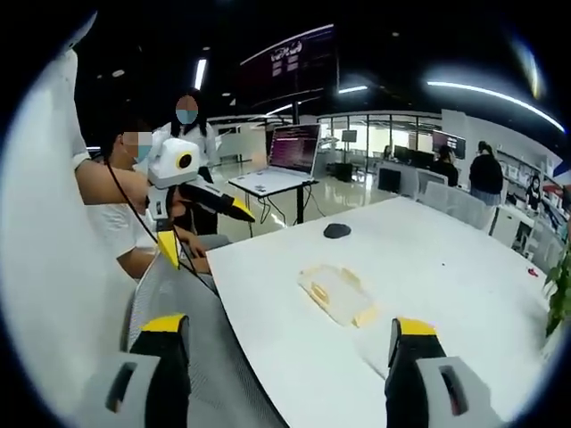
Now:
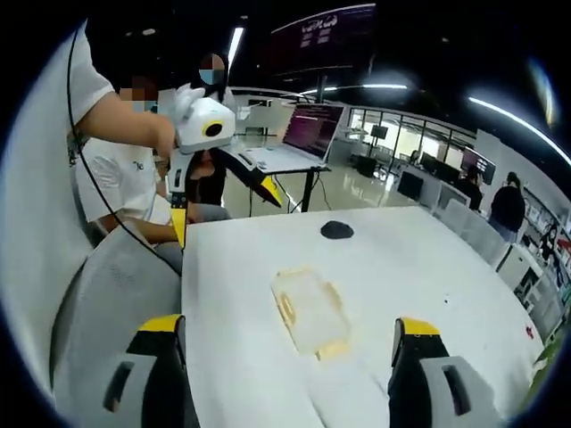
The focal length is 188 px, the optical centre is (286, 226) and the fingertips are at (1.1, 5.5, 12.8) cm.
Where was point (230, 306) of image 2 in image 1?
[269, 305]
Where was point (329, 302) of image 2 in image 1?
[349, 284]
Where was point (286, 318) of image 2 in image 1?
[320, 301]
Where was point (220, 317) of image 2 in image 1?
[264, 316]
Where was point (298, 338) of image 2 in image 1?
[334, 314]
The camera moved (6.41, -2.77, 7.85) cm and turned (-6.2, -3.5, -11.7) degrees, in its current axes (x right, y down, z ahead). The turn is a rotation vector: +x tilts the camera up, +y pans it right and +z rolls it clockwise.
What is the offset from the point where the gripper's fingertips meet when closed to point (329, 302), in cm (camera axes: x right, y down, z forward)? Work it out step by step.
Match in image 1: (349, 284)
Lens distortion: small
Corrected for the turn = (349, 284) rotated by (6.2, 3.5, 11.7) degrees = (349, 276)
Shift in y = 276 - 302 = -26 px
Pixels from centre = 276 - 226 = 50 px
Depth = (focal length × move down - pixels from centre × move ahead) / shift = (188 × (-2.77) - 50 × 7.85) / (-26) = (-520.76 - 392.5) / (-26) = -913.26 / (-26) = 35.1 cm
Right of the camera ≈ 8.7 cm
Down from the camera ≈ 15.4 cm
From the fingertips = (right, down, depth) - fingertips = (8.7, 15.4, 35.1) - (1.1, 5.5, 12.8) = (7.6, 9.9, 22.3) cm
Between the fingers? no
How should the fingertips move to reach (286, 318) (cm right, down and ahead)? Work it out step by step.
Match in image 1: (320, 301)
Lens distortion: small
Corrected for the turn = (320, 301) rotated by (6.2, 3.5, 11.7) degrees = (317, 285)
Shift in y = 285 - 318 = -33 px
Pixels from centre = 285 - 226 = 59 px
Depth = (focal length × move down - pixels from centre × move ahead) / shift = (188 × (-2.77) - 59 × 7.85) / (-33) = (-520.76 - 463.15) / (-33) = -983.91 / (-33) = 29.8 cm
Right of the camera ≈ 0.1 cm
Down from the camera ≈ 16.0 cm
From the fingertips = (right, down, depth) - fingertips = (0.1, 16.0, 29.8) - (1.1, 5.5, 12.8) = (-1.0, 10.5, 17.0) cm
Between the fingers? no
